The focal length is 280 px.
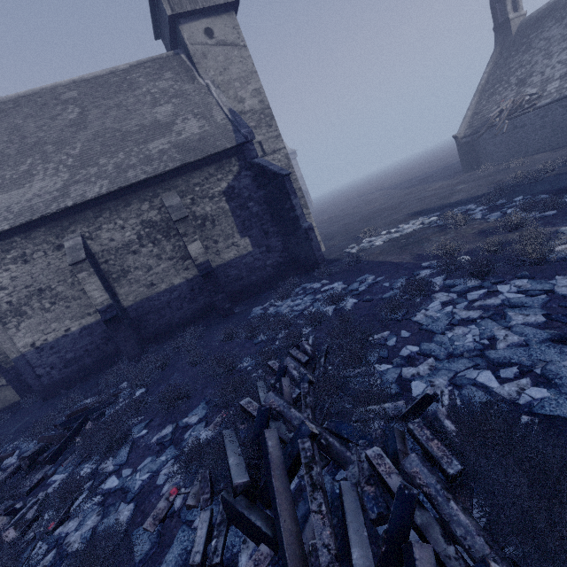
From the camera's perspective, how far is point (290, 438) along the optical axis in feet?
14.2

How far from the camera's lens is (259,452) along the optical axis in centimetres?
420

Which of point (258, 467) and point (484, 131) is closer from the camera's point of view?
point (258, 467)

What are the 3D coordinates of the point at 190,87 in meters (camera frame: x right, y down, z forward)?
(-4.78, -10.03, 14.48)

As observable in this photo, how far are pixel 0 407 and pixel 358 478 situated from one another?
1705 centimetres

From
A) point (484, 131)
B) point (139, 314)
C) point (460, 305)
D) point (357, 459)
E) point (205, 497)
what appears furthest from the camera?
point (484, 131)

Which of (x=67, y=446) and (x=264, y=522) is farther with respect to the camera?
(x=67, y=446)

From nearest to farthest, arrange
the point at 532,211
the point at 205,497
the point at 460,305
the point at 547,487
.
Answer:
the point at 547,487 → the point at 205,497 → the point at 460,305 → the point at 532,211

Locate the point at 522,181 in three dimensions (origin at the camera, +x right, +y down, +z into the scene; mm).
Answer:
(11784, -5050, 13992)

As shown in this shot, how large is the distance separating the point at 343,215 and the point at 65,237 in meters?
26.3

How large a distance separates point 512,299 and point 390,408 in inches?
143

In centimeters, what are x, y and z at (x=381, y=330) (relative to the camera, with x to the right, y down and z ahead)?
(231, 112, 670)

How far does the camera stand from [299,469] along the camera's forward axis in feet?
12.9

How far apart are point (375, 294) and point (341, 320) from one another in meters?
1.84

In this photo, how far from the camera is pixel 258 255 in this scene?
14.4m

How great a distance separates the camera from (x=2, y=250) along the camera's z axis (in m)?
11.3

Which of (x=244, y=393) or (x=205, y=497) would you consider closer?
(x=205, y=497)

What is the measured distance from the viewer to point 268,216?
46.9ft

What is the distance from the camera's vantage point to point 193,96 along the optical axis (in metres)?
14.3

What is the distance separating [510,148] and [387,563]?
88.7 ft

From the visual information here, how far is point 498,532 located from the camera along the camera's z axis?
2.43 metres

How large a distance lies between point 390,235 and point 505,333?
10.3 meters

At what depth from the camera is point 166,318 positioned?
1344 cm
